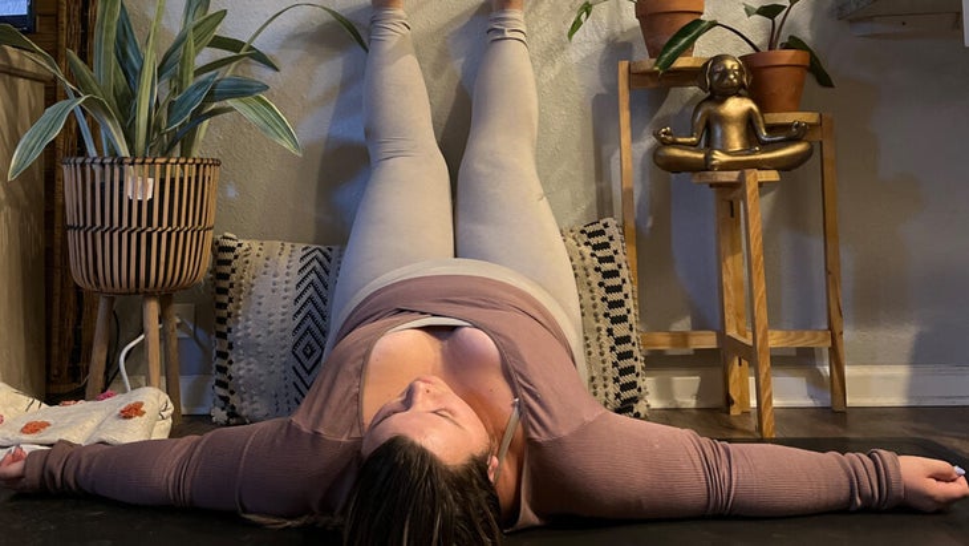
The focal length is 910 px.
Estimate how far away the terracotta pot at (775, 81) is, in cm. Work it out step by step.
Opposite edges: (741, 60), (810, 60)
Physical size: about 15.8 cm
Size in the image = 810 - 741 = 69 px
Distance from the camera = focal length * physical size / size in the image = 910 * 15.8 / 69 = 208.4 cm
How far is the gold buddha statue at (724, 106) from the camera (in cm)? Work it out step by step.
Opposite edges: (652, 152), (813, 151)
Physical size: about 36.1 cm
Size in the image = sqrt((813 - 652)^2 + (152 - 151)^2) = 161 px
Distance from the camera = focal length * physical size / size in the image = 910 * 36.1 / 161 = 204.0 cm
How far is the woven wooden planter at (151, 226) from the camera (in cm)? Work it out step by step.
Opposite edges: (65, 226), (214, 226)
Physical size: about 30.2 cm
Size in the image = 214 - 65 = 149 px
Distance from the camera = focal length * physical size / size in the image = 910 * 30.2 / 149 = 184.4 cm
